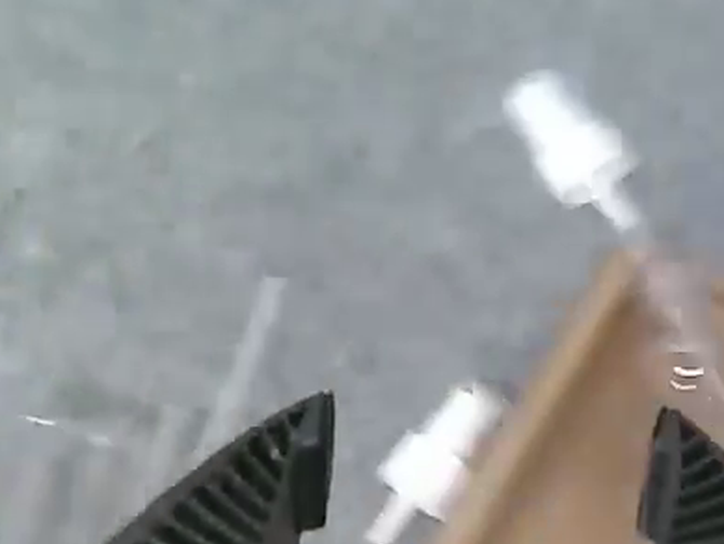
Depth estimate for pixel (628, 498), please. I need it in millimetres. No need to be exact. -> ~270 mm
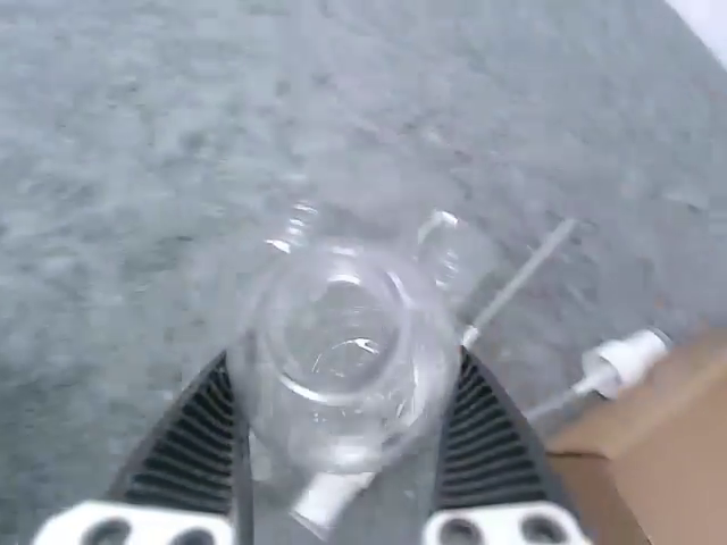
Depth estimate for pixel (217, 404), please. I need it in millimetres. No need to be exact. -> ~103 mm
